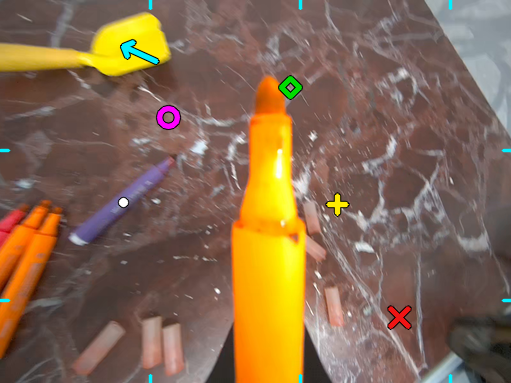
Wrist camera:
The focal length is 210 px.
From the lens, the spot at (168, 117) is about 27.9 centimeters away.
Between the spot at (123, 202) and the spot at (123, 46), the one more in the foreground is the spot at (123, 202).
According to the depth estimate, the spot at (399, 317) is 25.7 centimeters from the camera.
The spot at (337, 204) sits 28.5 centimeters from the camera.
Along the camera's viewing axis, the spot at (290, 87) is 32.4 centimeters out.
